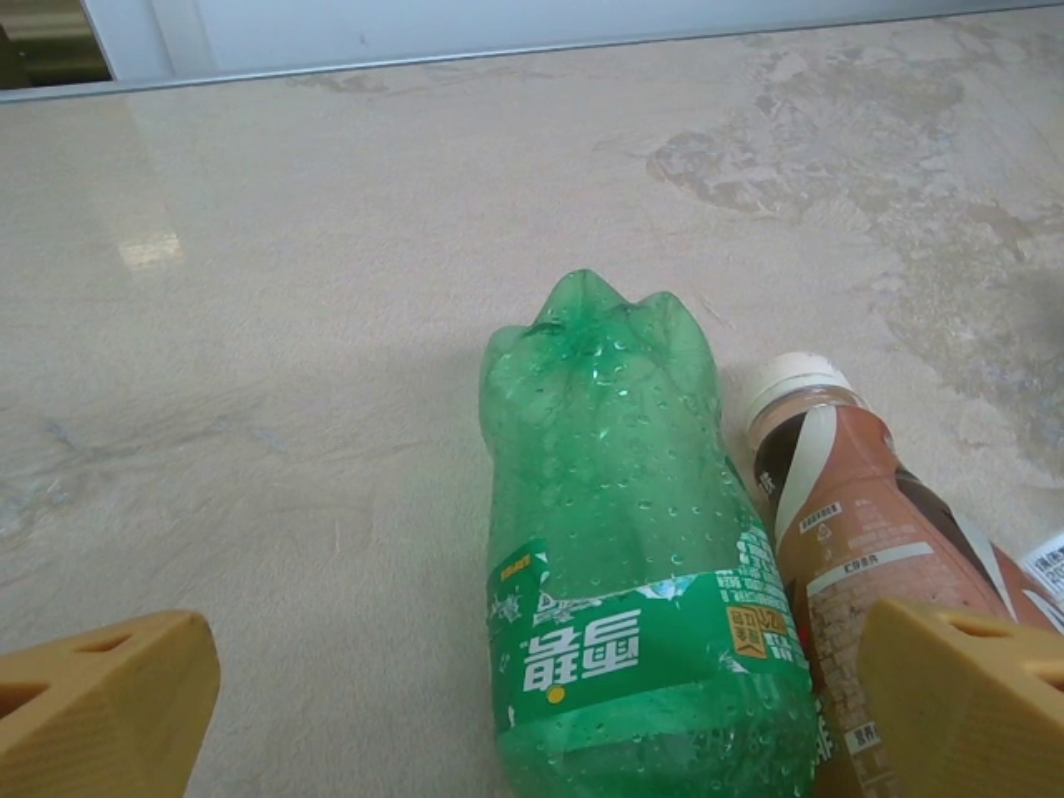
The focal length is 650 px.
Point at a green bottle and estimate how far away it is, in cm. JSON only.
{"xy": [652, 674], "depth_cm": 10.7}
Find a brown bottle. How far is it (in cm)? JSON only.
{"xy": [866, 536], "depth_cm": 13.5}
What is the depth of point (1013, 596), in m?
0.117
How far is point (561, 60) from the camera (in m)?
0.395
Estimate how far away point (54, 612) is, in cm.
16.2
